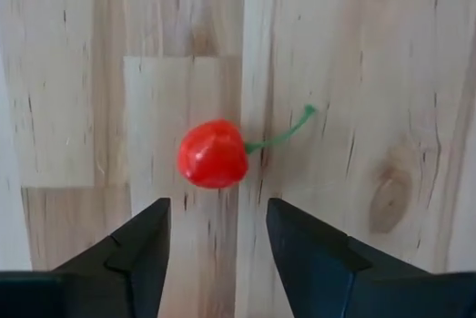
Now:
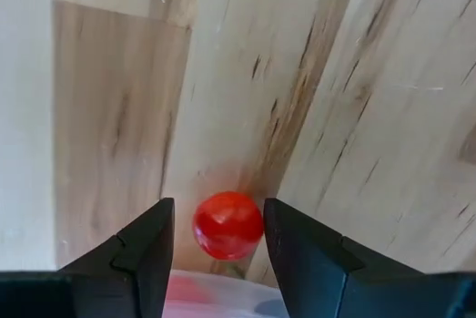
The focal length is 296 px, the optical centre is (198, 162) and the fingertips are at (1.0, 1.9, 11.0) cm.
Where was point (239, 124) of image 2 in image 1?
[186, 246]
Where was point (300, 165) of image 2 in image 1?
[246, 268]
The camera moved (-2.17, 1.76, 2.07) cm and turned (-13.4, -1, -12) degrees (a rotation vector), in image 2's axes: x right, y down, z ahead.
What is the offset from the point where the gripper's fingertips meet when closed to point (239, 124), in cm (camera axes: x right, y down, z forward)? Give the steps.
Match in image 1: (186, 246)
Lens distortion: small
Without the rotation = (186, 246) rotated by (13.4, 1, 12) degrees = (182, 171)
Shift in x = 182 - 239 = -57 px
Pixels from centre = 182 - 198 = -16 px
Depth = (focal length × move right - pixels from centre × move ahead) / shift = (296 × (-2.17) - (-16) × 2.07) / (-57) = (-642.32 - (-33.12)) / (-57) = -609.2 / (-57) = 10.7 cm
Right of the camera = (x - centre x) × depth / focal length = (239 - 198) × 10.7 / 296 = 1.5 cm
Down from the camera = (y - centre y) × depth / focal length = (124 - 162) × 10.7 / 296 = -1.4 cm
From the fingertips = (right, down, depth) - fingertips = (1.5, -1.4, 10.7) - (1.0, 1.9, 11.0) = (0.5, -3.3, -0.3) cm
Would the fingertips close on that exact spot? no
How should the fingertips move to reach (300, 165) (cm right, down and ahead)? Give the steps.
Match in image 1: (246, 268)
Lens distortion: small
Without the rotation = (246, 268) rotated by (13.4, 1, 12) degrees = (234, 203)
Shift in x = 234 - 300 = -66 px
Pixels from centre = 234 - 198 = 36 px
Depth = (focal length × move right - pixels from centre × move ahead) / shift = (296 × (-2.17) - 36 × 2.07) / (-66) = (-642.32 - 74.52) / (-66) = -716.84 / (-66) = 10.9 cm
Right of the camera = (x - centre x) × depth / focal length = (300 - 198) × 10.9 / 296 = 3.8 cm
Down from the camera = (y - centre y) × depth / focal length = (165 - 162) × 10.9 / 296 = 0.1 cm
From the fingertips = (right, down, depth) - fingertips = (3.8, 0.1, 10.9) - (1.0, 1.9, 11.0) = (2.8, -1.8, -0.1) cm
Would the fingertips close on that exact spot? maybe
